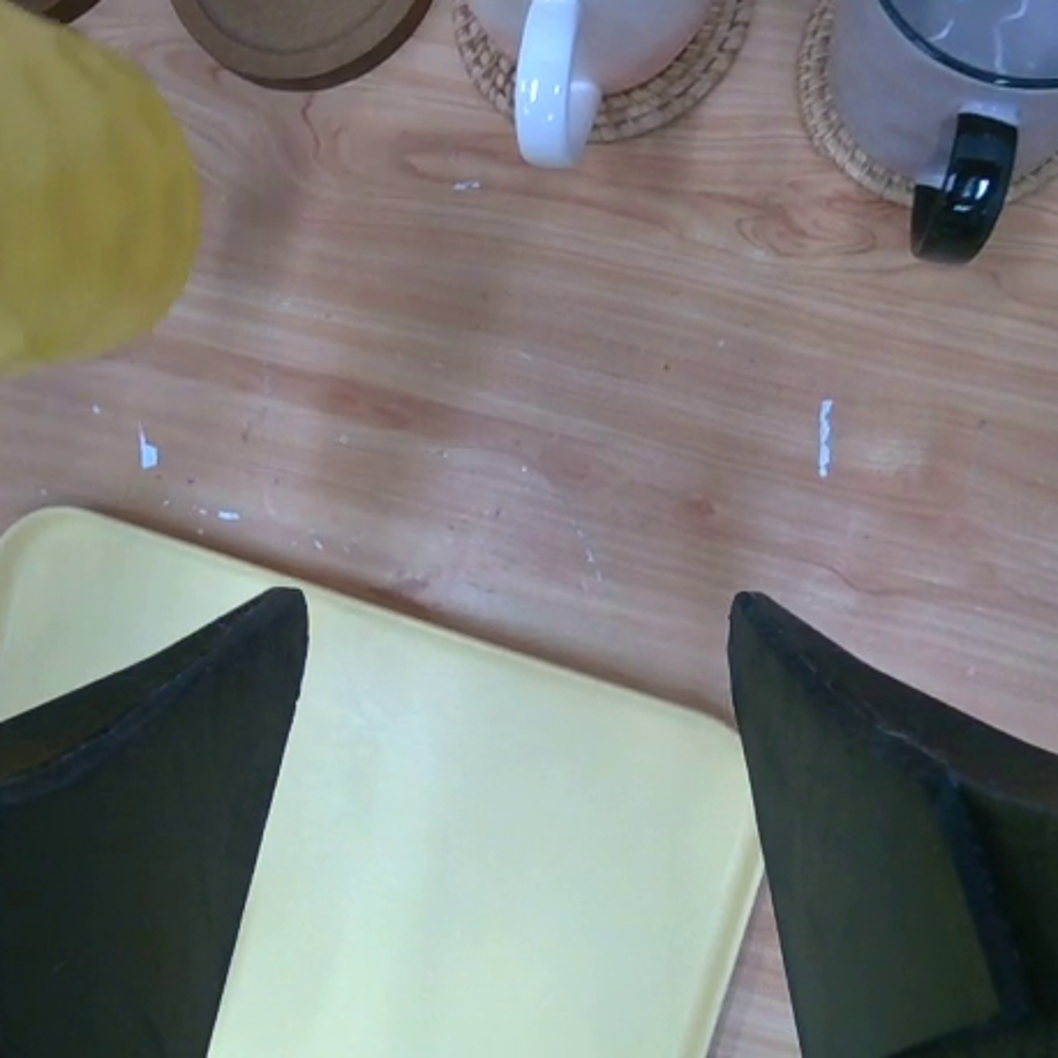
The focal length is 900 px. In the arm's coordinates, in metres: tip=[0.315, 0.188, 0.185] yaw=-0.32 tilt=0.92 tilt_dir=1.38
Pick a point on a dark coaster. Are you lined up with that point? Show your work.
Dark coaster: pixel (299, 19)
Spot straight below the gripper: (611, 574)
Offset right in the picture ≈ -0.114 m
Offset up in the picture ≈ 0.204 m
Picture right, in the arm's axes = (cos(yaw), sin(yaw)) = (cos(-0.32), sin(-0.32)) = (0.949, -0.315)
Picture up, in the arm's axes = (-sin(yaw), cos(yaw)) = (0.315, 0.949)
Move = offset right × picture right + offset up × picture up = -0.114 × (0.949, -0.315) + 0.204 × (0.315, 0.949) = (-0.044, 0.230) m
New position = tip + move = (0.315, 0.188) + (-0.044, 0.230) = (0.271, 0.418) m
Distance to move = √((-0.044)² + 0.230²) = 0.234 m
Lined up (within 0.02 m)? 0.234 ≥ 0.02, so no
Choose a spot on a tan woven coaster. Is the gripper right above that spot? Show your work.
Tan woven coaster: pixel (634, 112)
Spot straight below the gripper: (611, 574)
Offset right in the picture ≈ 0.009 m
Offset up in the picture ≈ 0.161 m
Picture right, in the arm's axes = (cos(yaw), sin(yaw)) = (cos(-0.32), sin(-0.32)) = (0.949, -0.315)
Picture up, in the arm's axes = (-sin(yaw), cos(yaw)) = (0.315, 0.949)
Move = offset right × picture right + offset up × picture up = 0.009 × (0.949, -0.315) + 0.161 × (0.315, 0.949) = (0.059, 0.150) m
New position = tip + move = (0.315, 0.188) + (0.059, 0.150) = (0.374, 0.338) m
Distance to move = √(0.059² + 0.150²) = 0.161 m
Lined up (within 0.02 m)? 0.161 ≥ 0.02, so no
